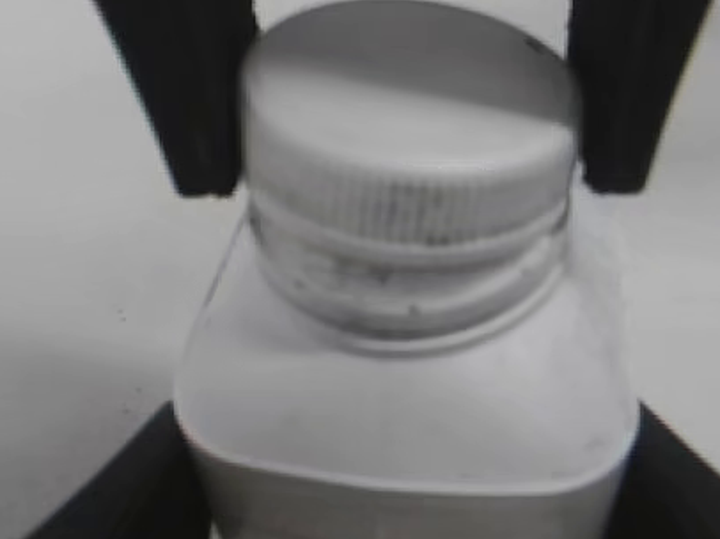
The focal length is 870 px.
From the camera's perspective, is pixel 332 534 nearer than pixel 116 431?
Yes

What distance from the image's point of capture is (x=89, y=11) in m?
0.354

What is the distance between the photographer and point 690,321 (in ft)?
0.732

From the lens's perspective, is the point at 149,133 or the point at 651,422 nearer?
the point at 651,422

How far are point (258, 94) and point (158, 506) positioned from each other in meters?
0.048

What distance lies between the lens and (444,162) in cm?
7.9

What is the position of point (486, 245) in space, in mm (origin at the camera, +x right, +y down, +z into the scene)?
(12, -2, 84)

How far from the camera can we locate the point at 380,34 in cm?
9.1

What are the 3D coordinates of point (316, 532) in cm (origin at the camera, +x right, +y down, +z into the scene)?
(-0.5, 2.9, 10.0)

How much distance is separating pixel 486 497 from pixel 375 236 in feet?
0.101

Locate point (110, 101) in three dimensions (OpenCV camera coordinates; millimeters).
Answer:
(-88, -60, 309)

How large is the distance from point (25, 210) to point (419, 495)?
215mm

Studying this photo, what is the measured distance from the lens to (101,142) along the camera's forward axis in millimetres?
294

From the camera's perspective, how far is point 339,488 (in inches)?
3.65

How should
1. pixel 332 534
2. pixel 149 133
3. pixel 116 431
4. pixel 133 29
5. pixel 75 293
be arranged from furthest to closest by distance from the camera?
pixel 149 133
pixel 75 293
pixel 116 431
pixel 332 534
pixel 133 29

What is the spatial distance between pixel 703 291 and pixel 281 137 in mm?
178

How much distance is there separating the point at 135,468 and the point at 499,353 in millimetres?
43

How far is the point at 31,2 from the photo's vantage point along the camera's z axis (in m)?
0.362

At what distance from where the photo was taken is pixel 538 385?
3.72 inches

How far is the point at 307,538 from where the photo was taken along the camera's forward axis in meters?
0.101

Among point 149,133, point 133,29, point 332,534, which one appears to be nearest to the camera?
point 133,29
